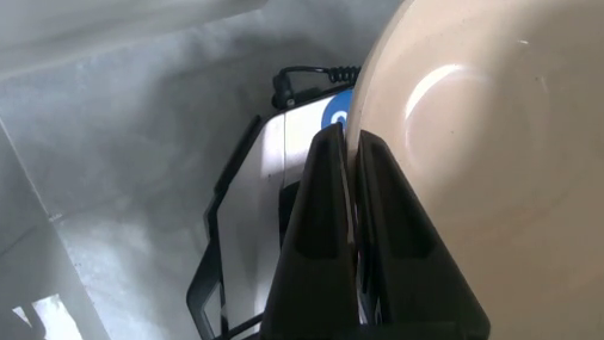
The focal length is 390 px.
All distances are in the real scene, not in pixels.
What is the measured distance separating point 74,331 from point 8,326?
164 millimetres

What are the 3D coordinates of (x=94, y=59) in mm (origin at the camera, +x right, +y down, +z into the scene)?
(-341, -182, 642)

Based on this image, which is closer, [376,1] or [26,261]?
[26,261]

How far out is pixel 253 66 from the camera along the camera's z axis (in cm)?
72.3

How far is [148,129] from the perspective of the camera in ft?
2.244

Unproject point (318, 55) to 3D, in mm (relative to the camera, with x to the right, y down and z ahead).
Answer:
(31, -226, 760)

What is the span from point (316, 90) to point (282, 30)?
0.252m

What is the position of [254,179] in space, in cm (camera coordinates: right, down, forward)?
(-6.2, 1.3, 51.0)

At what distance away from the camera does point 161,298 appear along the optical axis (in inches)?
29.13

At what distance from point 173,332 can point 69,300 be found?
21.0 cm

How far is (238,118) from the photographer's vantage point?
0.731 metres

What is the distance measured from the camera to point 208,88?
0.704 metres

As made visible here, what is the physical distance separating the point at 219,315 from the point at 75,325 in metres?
0.250

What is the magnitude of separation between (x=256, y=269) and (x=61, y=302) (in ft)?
1.037

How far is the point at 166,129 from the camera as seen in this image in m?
0.693

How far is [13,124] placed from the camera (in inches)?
24.40

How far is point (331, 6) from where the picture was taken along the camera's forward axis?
29.65 inches

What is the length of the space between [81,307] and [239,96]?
446 millimetres

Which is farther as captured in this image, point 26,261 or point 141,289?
point 141,289

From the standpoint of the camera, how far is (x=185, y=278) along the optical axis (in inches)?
29.46
